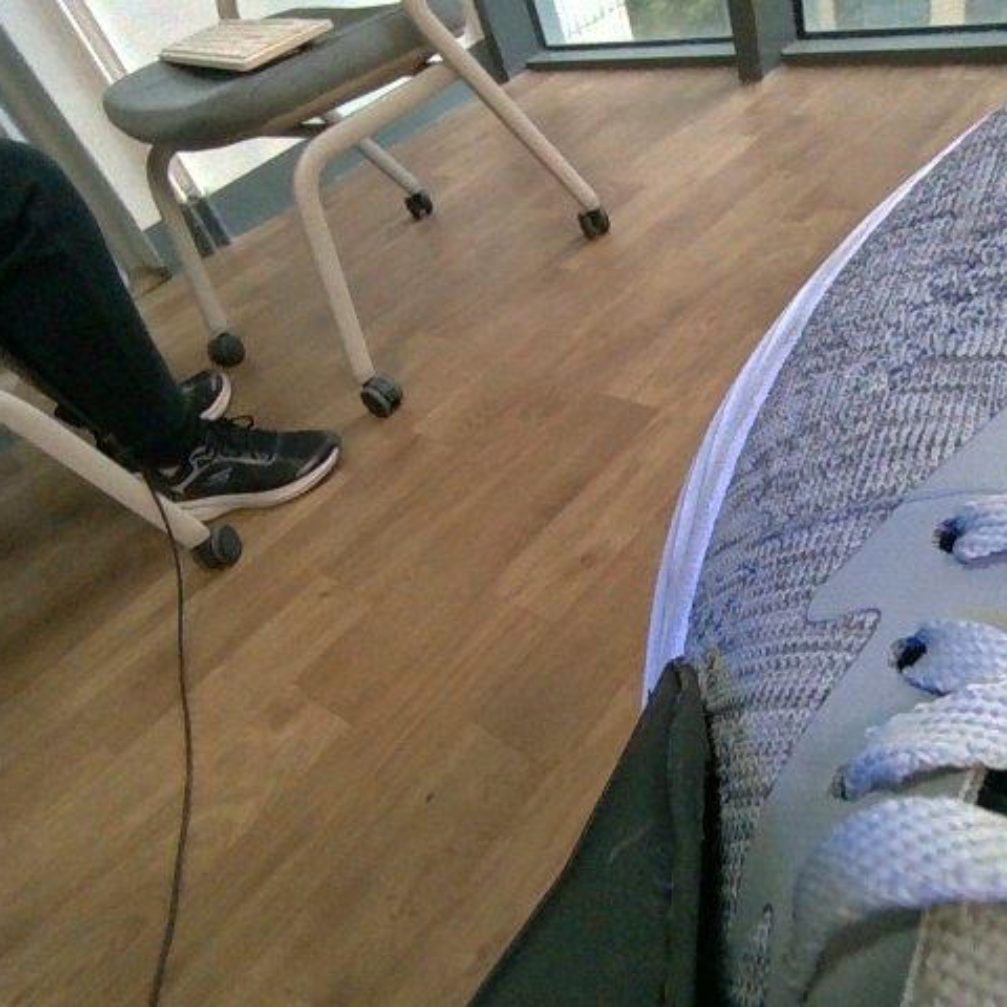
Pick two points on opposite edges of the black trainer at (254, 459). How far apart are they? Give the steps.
Actual size ~ 22.3 cm
Opposite edges: (164, 480), (338, 441)
Size in pixels = sqrt((338 - 164)**2 + (480 - 441)**2) = 178 px
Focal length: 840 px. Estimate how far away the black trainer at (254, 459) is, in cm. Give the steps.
Depth = focal length * actual size / size in pixels = 840 * 22.3 / 178 = 105.2 cm
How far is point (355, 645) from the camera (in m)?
0.903
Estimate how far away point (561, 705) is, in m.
0.776
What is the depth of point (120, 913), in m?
0.732
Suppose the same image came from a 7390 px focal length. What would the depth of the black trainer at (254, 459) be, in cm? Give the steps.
Depth = focal length * actual size / size in pixels = 7390 * 22.3 / 178 = 925.8 cm
